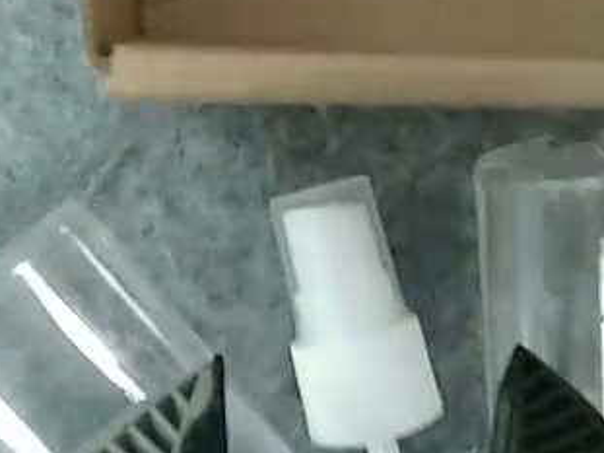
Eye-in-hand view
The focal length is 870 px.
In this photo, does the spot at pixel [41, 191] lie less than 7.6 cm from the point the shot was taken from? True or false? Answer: False.
